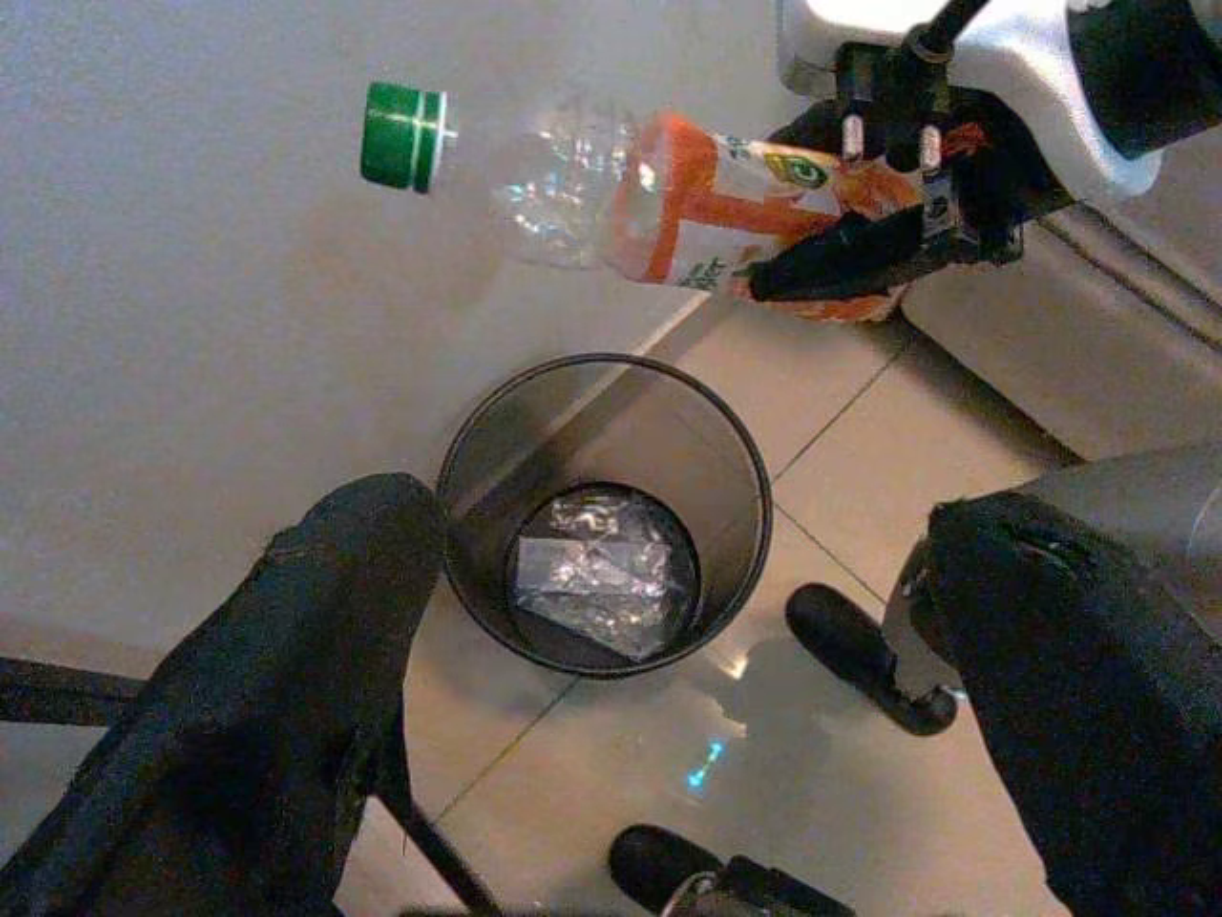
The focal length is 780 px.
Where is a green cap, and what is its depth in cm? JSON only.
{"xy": [405, 134], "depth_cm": 21.6}
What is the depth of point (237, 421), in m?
0.431
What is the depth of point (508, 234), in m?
0.251
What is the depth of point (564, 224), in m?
0.250
